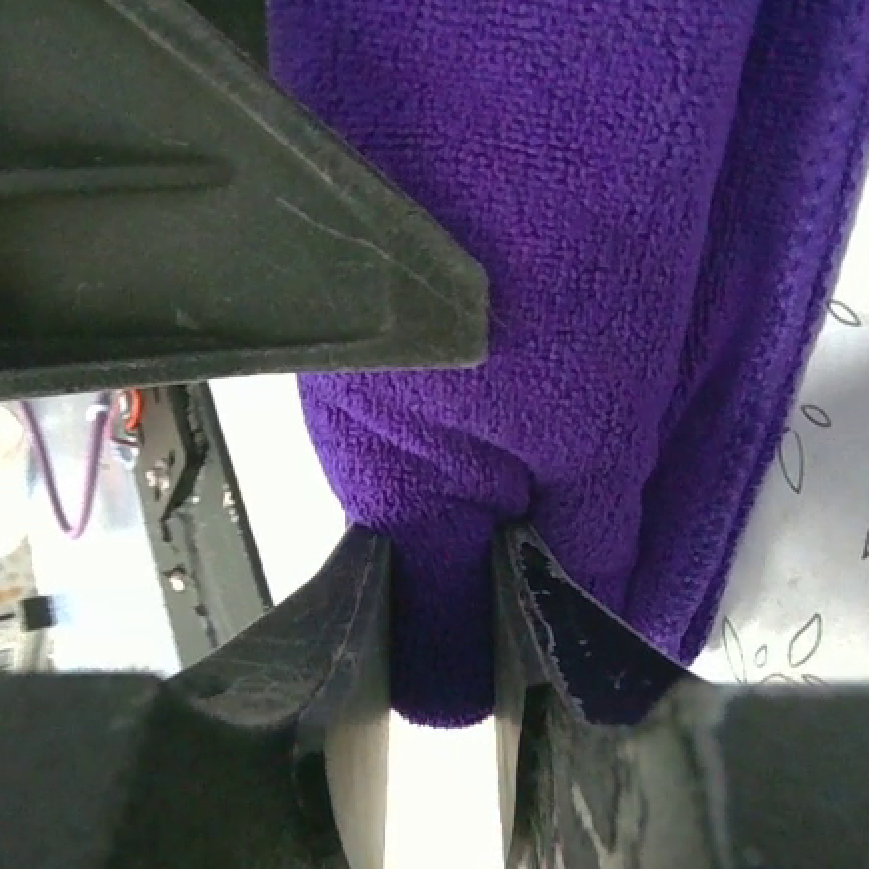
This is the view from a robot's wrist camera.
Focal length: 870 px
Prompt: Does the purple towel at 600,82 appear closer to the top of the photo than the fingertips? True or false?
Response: true

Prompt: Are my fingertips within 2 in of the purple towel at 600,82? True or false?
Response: false

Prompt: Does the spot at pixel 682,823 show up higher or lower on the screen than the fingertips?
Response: lower

